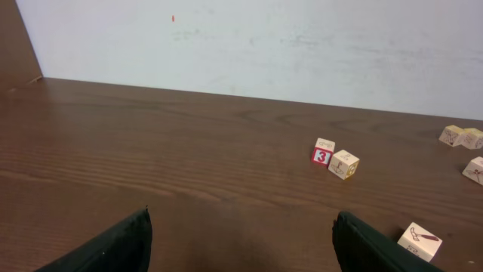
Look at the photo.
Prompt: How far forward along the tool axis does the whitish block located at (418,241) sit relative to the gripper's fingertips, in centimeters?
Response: about 10.9cm

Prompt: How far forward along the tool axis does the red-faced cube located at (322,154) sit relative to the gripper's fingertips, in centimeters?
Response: about 27.0cm

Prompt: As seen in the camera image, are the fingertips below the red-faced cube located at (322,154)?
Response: yes

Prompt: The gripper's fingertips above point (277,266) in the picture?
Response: yes

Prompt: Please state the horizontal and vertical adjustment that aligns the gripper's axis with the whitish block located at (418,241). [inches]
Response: right by 7.2in, then down by 5.4in

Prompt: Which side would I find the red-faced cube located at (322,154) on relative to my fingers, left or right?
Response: right

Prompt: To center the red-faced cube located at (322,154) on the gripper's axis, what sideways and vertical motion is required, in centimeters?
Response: right by 12.8cm, then down by 12.7cm

